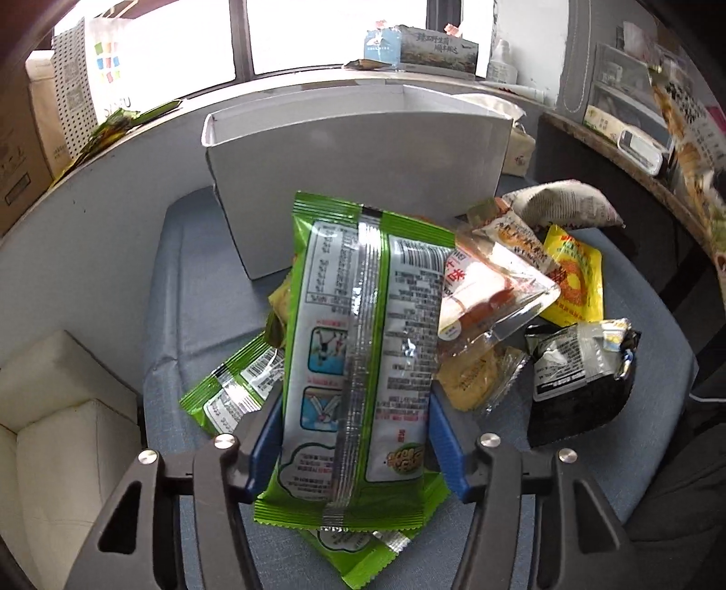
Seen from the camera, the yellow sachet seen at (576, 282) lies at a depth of 7.9 inches.
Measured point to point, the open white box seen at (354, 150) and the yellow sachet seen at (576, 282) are 8.9 inches apart.
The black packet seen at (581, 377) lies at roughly 4.7 inches from the camera.
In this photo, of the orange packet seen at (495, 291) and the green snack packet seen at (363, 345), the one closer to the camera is the green snack packet.
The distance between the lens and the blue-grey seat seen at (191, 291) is 8.7 inches.
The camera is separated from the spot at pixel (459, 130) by 7.8 inches.
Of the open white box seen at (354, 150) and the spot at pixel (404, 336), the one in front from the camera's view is the spot at pixel (404, 336).
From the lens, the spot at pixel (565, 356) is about 5.4 inches away.
